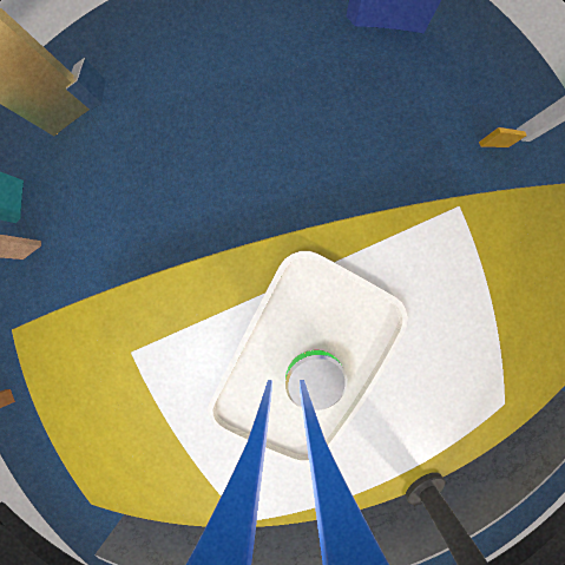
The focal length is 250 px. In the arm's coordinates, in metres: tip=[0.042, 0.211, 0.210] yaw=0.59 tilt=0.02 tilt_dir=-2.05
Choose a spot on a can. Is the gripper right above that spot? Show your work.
Can: at (317, 379)
Going straight down, the gripper lands at: (287, 319)
Error right in the picture ≈ 0.039 m
Error up in the picture ≈ -0.077 m
Picture right, in the arm's axes = (cos(yaw), sin(yaw)) = (cos(0.59), sin(0.59)) = (0.831, 0.556)
Picture up, in the arm's axes = (-sin(yaw), cos(yaw)) = (-0.556, 0.831)
Move = error right * picture right + error up * picture up = 0.039 * (0.831, 0.556) + (-0.077) * (-0.556, 0.831) = (0.075, -0.042) m
Goal = tip + move = (0.042, 0.211) + (0.075, -0.042) = (0.117, 0.169) m
Length of the move = sqrt(0.075^2 + (-0.042)^2) = 0.086 m
Lined up (within 0.02 m)? 0.086 >= 0.02, so no
